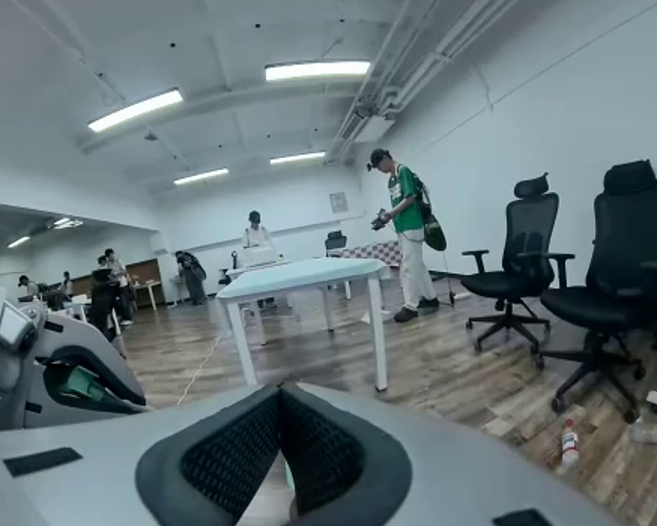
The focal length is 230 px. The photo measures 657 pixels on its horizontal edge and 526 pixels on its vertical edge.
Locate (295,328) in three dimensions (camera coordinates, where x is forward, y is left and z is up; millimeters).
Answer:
(2513, 365, -751)

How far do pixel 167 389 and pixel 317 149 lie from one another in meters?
5.46

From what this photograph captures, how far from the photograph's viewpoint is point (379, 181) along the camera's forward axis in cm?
518.7

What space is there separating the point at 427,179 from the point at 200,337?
423.6 centimetres

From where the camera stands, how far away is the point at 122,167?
11.368ft

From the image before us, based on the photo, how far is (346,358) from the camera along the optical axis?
5.504ft

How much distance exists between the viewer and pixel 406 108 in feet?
11.96

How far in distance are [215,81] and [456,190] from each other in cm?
388.4

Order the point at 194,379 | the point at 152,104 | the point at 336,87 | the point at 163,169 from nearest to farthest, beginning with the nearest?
the point at 194,379 < the point at 152,104 < the point at 336,87 < the point at 163,169

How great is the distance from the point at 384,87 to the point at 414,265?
283.7 centimetres

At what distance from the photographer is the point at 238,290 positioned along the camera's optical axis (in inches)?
38.75

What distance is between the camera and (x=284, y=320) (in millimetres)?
2837

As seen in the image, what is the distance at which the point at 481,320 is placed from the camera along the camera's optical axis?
66.55 inches

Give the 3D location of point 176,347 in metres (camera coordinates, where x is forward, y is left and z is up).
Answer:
(2.178, 1.754, -1.012)

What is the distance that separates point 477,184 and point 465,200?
0.32 m

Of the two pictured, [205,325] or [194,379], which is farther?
[205,325]

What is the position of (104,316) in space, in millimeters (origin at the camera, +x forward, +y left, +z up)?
(1637, 2325, -561)

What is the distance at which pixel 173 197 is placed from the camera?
500.0cm

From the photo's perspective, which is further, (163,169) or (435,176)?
(163,169)

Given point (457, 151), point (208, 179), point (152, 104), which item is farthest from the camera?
point (208, 179)

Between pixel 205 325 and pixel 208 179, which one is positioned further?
pixel 208 179

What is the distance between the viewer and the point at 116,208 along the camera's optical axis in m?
3.27

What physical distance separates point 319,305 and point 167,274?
443.1cm
